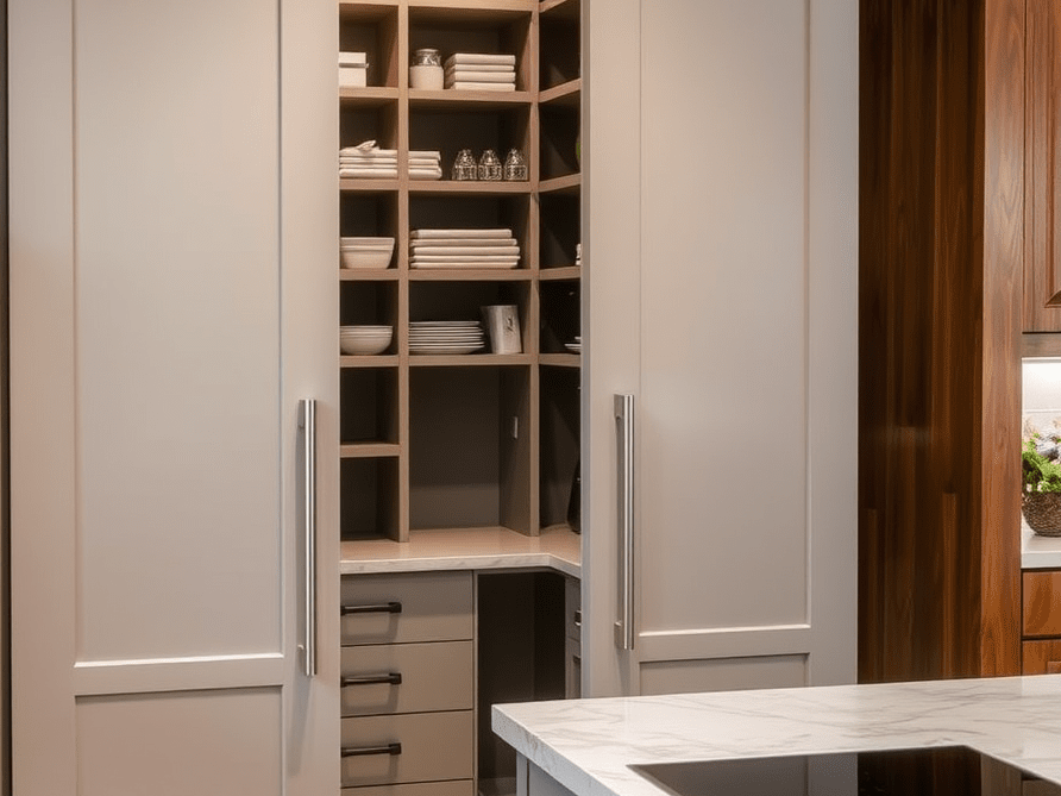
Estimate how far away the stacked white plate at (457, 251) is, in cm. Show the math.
Edge pixels: (408, 249), (519, 248)
True size: about 30.2 cm
Apparent size = sqrt((519 - 408)^2 + (249 - 248)^2) = 111 px
Focal length: about 1750 px
Distance = focal length * true size / apparent size = 1750 * 30.2 / 111 = 476.1 cm
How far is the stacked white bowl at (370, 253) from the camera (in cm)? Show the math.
Edge pixels: (339, 252), (393, 252)
True size: about 14.5 cm
Apparent size = 393 - 339 = 54 px
Distance = focal length * true size / apparent size = 1750 * 14.5 / 54 = 469.9 cm
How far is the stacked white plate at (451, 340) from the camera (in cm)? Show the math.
Edge pixels: (408, 339), (484, 336)
True size: about 21.0 cm
Apparent size = sqrt((484 - 408)^2 + (339 - 336)^2) = 76 px
Distance = focal length * true size / apparent size = 1750 * 21.0 / 76 = 483.6 cm
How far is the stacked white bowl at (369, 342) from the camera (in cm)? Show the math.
Edge pixels: (339, 340), (392, 340)
True size: about 14.3 cm
Apparent size = 392 - 339 = 53 px
Distance = focal length * true size / apparent size = 1750 * 14.3 / 53 = 472.2 cm
